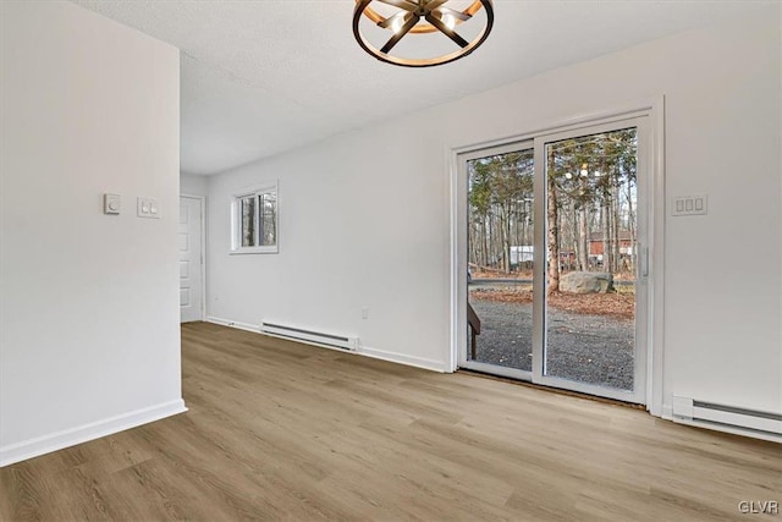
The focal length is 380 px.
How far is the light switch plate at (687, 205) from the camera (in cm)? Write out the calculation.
Opposite edges: (671, 206), (707, 204)
Actual span ~ 22.2 cm
Span in pixels = sqrt((707 - 671)**2 + (206 - 204)**2) = 36 px
Depth = focal length * actual span / span in pixels = 380 * 22.2 / 36 = 234.3 cm
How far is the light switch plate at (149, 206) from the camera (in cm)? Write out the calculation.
Opposite edges: (136, 207), (159, 207)
Actual span ~ 13.8 cm
Span in pixels = 159 - 136 = 23 px
Depth = focal length * actual span / span in pixels = 380 * 13.8 / 23 = 228.0 cm
